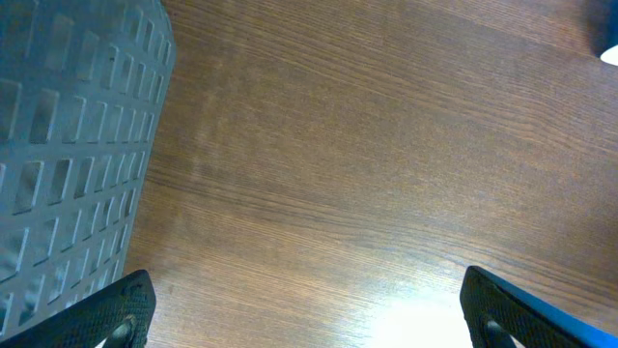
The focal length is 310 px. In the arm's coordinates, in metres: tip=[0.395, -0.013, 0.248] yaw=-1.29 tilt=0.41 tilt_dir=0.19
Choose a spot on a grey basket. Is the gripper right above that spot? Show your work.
Grey basket: at (89, 51)
Going straight down, the gripper lands at: (300, 193)
Error right in the picture ~ -0.120 m
Error up in the picture ~ 0.098 m
Picture right, in the arm's axes = (cos(yaw), sin(yaw)) = (cos(-1.29), sin(-1.29)) = (0.277, -0.961)
Picture up, in the arm's axes = (-sin(yaw), cos(yaw)) = (0.961, 0.277)
Move = error right * picture right + error up * picture up = -0.120 * (0.277, -0.961) + 0.098 * (0.961, 0.277) = (0.061, 0.142) m
Goal = tip + move = (0.395, -0.013) + (0.061, 0.142) = (0.456, 0.129) m
Distance to move = sqrt(0.061**2 + 0.142**2) = 0.155 m
Lined up (within 0.02 m)? 0.155 >= 0.02, so no
